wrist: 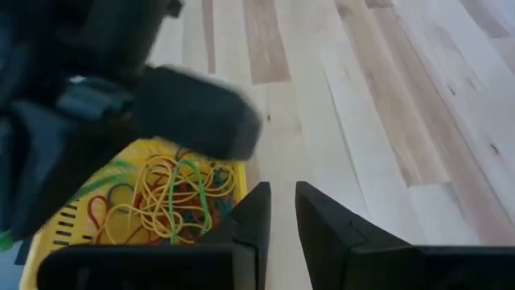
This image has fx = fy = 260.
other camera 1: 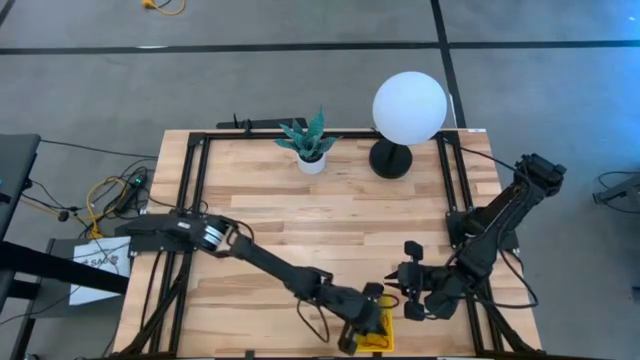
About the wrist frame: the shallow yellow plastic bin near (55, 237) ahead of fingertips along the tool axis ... 6.1 centimeters
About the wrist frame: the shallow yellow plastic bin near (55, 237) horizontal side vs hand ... Left
